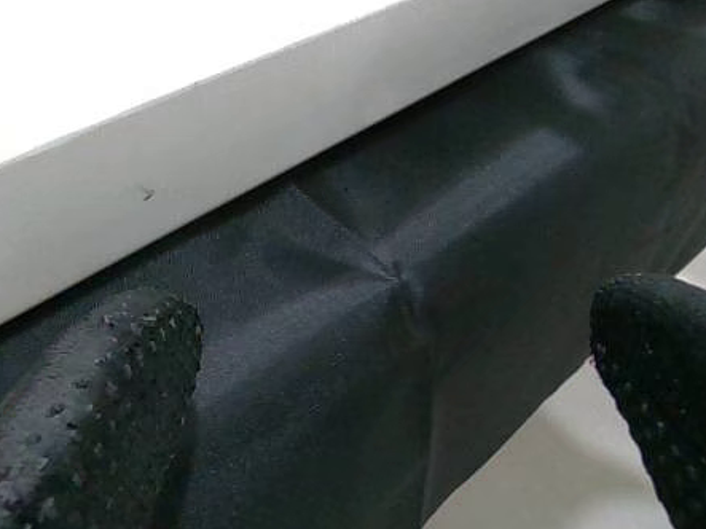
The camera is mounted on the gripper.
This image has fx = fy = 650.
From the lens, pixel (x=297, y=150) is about 16 centimetres away.
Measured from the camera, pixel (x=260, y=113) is 14 centimetres away.
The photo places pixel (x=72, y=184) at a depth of 12 centimetres.
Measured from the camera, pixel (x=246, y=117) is 14 centimetres away.
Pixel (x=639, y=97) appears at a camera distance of 21 centimetres.
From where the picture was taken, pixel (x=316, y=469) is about 14 centimetres away.
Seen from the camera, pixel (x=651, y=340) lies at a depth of 9 centimetres.
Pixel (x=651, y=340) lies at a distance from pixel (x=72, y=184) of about 10 centimetres.
